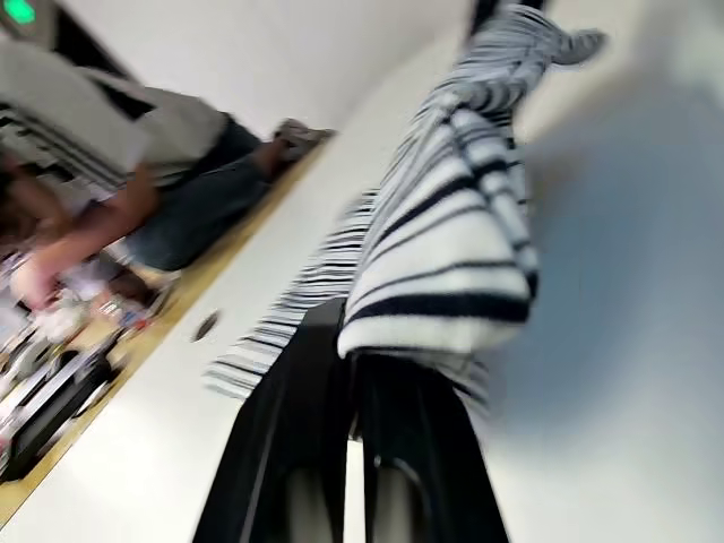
Roughly how far is the surface at (154,355) from the surface at (626,423) in the actual scene?
(A) 50.5 centimeters (B) 227.8 centimeters (C) 107.2 centimeters (D) 484.1 centimeters

(A) 50.5 centimeters

i need the depth for the surface at (679,449)
(A) 10.0 centimeters (B) 21.4 centimeters

(A) 10.0 centimeters

How much farther from the viewer is the surface at (691,405) than the surface at (253,410)?
(A) 2.6 centimeters (B) 4.6 centimeters (C) 8.2 centimeters (D) 1.4 centimeters

(B) 4.6 centimeters

Give me the depth of the surface at (154,355).
(A) 45.8 centimeters (B) 71.6 centimeters (C) 29.3 centimeters (D) 18.8 centimeters

(A) 45.8 centimeters

The surface at (679,449) to the surface at (691,405), how far?

1.5 centimeters

Can you tell me whether the surface at (29,526) or the surface at (708,179) is closer to the camera?
(A) the surface at (29,526) (B) the surface at (708,179)

(B) the surface at (708,179)

Report the point-to-point distance between the surface at (708,179) and the surface at (253,410).
(A) 21.4 centimeters (B) 12.9 centimeters

(A) 21.4 centimeters

I'm checking: the surface at (626,423) further than 19 centimeters from the camera?
(A) No (B) Yes

(A) No

